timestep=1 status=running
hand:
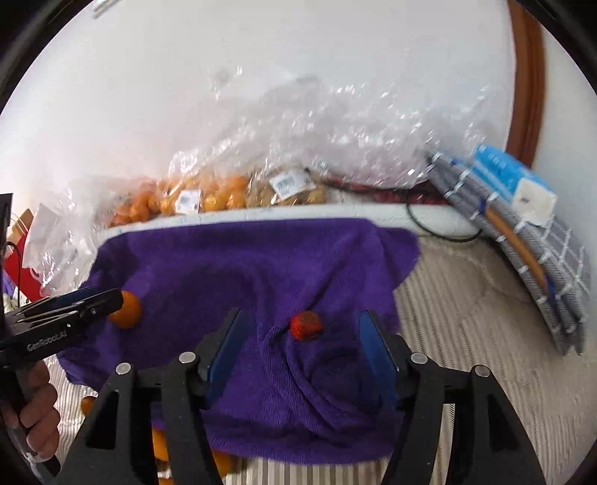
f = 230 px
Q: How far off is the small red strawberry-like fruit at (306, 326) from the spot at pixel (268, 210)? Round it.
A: 0.14 metres.
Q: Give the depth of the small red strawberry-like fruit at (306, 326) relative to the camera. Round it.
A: 0.16 metres.
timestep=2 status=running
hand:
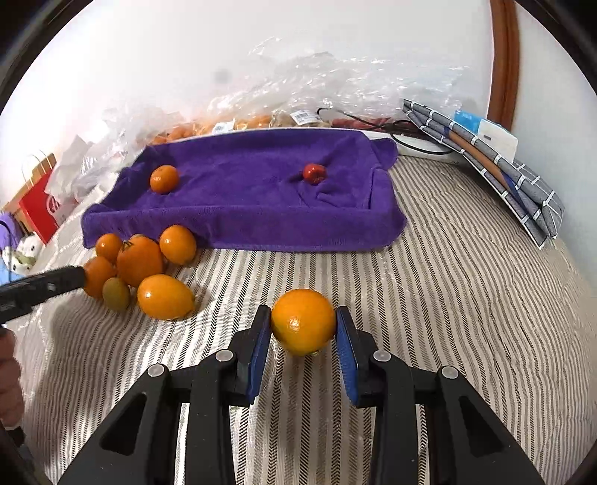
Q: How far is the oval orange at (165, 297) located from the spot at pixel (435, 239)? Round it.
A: 0.22 metres.
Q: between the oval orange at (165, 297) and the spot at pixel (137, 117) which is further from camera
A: The spot at pixel (137, 117).
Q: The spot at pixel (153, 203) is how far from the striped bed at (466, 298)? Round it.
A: 0.34 metres.
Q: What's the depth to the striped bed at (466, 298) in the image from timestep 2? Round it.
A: 0.14 metres.
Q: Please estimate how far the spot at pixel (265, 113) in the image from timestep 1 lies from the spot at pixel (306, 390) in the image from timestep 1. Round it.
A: 0.35 metres.
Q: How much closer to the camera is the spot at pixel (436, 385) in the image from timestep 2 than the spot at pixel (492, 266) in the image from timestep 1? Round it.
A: 0.15 metres.
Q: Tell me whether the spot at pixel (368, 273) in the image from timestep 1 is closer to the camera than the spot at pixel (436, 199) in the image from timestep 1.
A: Yes.
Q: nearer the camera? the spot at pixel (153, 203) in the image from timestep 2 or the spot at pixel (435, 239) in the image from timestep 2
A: The spot at pixel (435, 239) in the image from timestep 2.
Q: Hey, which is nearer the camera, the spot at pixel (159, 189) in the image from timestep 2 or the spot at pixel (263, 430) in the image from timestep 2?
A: The spot at pixel (263, 430) in the image from timestep 2.
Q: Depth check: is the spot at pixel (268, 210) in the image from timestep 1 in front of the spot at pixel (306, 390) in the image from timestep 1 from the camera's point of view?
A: No.
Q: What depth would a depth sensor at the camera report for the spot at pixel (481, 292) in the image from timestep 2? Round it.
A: 0.14 metres.
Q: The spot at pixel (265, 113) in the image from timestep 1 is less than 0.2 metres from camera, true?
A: No.
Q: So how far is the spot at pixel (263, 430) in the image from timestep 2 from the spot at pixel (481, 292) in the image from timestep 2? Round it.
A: 0.18 metres.
